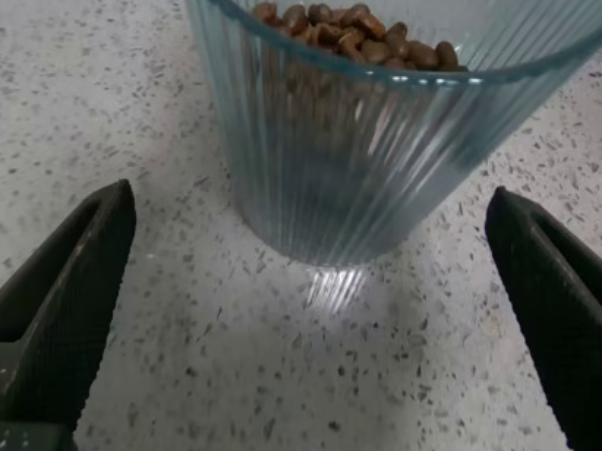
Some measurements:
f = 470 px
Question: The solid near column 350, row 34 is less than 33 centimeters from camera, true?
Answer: yes

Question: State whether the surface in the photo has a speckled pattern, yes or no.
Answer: Yes, it's speckled.

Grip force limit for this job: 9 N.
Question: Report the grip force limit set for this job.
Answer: 9 N

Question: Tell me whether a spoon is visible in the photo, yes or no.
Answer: No, there isn't one.

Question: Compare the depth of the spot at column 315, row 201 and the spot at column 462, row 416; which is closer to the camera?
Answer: spot at column 315, row 201

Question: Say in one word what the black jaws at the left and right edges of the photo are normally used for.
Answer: Gripping

